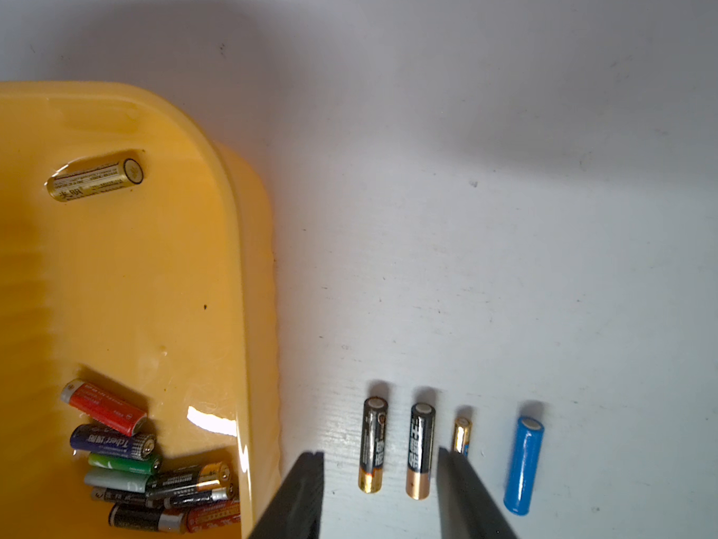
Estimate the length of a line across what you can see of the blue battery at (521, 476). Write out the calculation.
Actual span ≈ 5.1 cm
Opposite edges: (515, 514), (532, 418)
Span in pixels = √((532 - 515)² + (514 - 418)²) = 97 px
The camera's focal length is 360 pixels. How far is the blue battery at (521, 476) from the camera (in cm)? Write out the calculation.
Distance from the camera = focal length × actual span / span in pixels = 360 × 5.1 / 97 = 18.9 cm
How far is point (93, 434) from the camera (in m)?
0.213
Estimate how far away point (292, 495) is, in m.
0.078
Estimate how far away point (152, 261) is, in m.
0.203
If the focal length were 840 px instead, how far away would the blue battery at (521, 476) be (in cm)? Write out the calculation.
Distance from the camera = focal length × actual span / span in pixels = 840 × 5.1 / 97 = 44.2 cm
